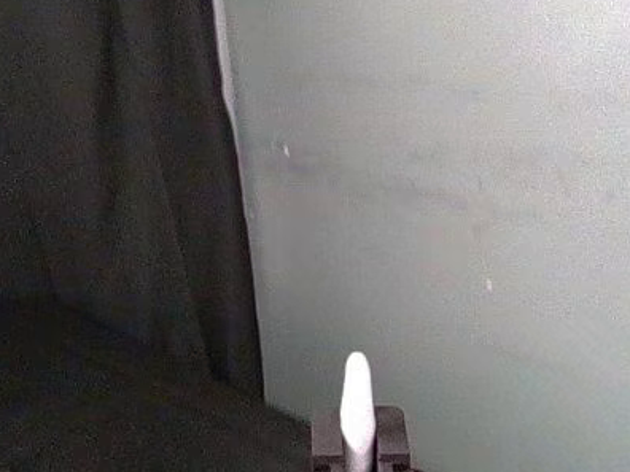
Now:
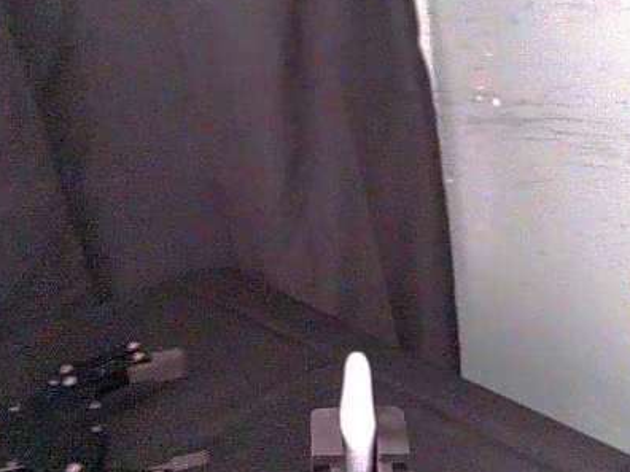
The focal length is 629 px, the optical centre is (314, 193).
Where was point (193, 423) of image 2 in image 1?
[2, 449]
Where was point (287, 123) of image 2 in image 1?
[100, 163]
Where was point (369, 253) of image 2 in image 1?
[179, 278]
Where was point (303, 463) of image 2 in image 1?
out of view
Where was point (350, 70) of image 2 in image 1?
[160, 117]
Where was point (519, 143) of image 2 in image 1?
[305, 186]
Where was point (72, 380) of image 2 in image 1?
out of view
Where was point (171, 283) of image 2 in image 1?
out of view
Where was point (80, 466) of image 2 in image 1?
out of view
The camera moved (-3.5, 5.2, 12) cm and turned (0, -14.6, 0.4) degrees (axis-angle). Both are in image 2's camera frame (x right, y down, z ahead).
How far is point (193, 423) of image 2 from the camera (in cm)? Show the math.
In image 1: (2, 449)
Lens distortion: small
With the camera's turn undone = (2, 449) rotated by (0, 14.6, -0.4) degrees = (184, 429)
Parallax in x = 184 − 193 = -9 px, too small to triangulate
Depth by eye ≈ 53.1 cm
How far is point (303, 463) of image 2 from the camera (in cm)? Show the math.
In image 1: out of view, so can't triangulate
Depth by eye ≈ 46.3 cm
